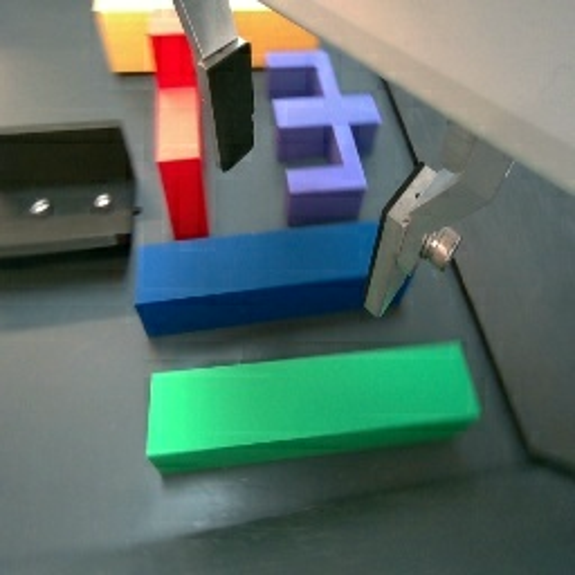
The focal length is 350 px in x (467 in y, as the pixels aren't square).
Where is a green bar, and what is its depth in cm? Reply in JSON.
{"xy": [243, 414], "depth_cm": 20.5}
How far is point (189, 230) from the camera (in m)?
0.294
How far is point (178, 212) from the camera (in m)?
0.278
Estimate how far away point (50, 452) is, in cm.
22.4
